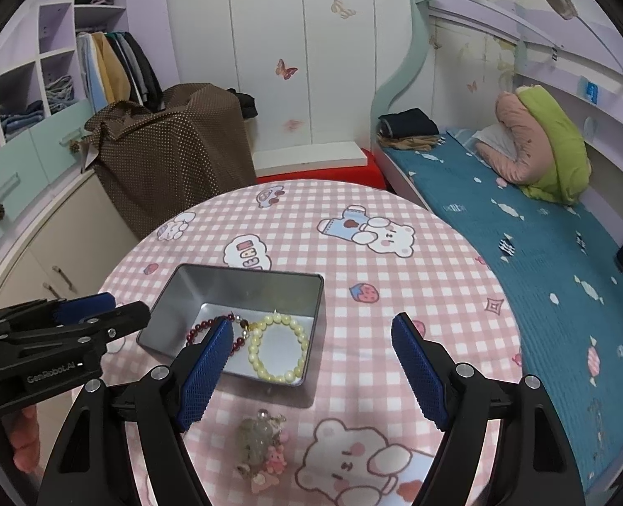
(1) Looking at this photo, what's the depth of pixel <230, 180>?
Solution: 37.6 inches.
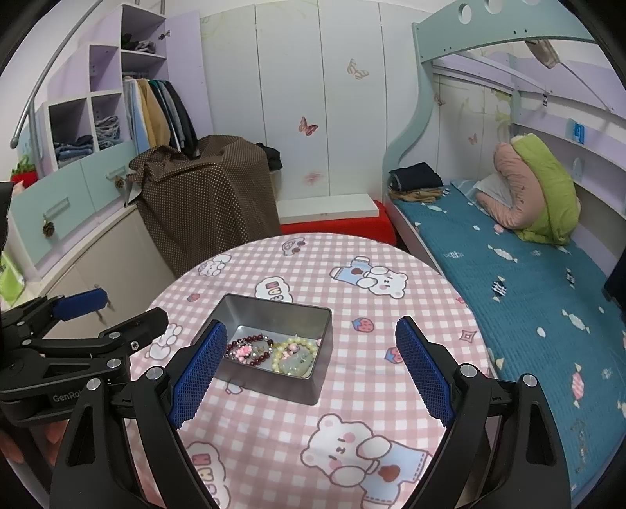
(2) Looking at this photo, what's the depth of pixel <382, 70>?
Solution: 45.0 inches.
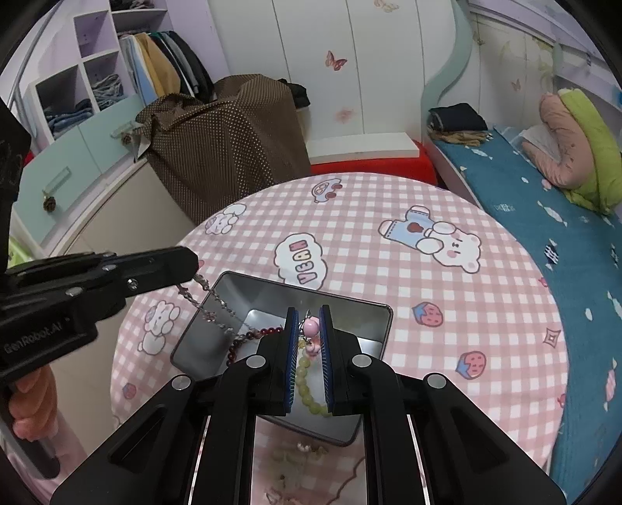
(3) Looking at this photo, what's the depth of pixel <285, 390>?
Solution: 2.7 inches.
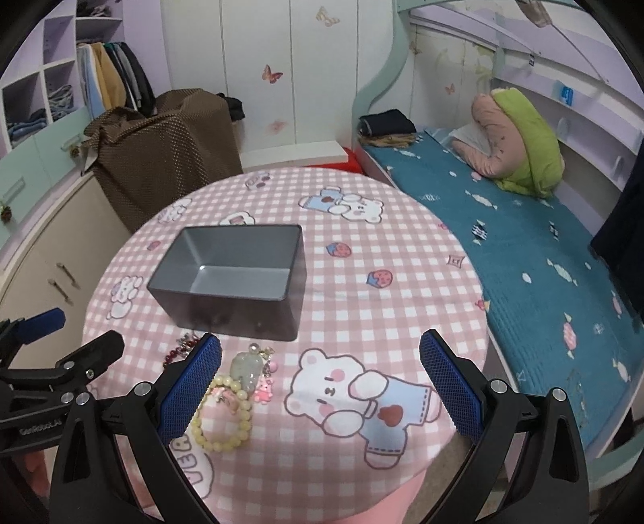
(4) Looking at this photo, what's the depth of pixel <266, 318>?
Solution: 8.1 inches.
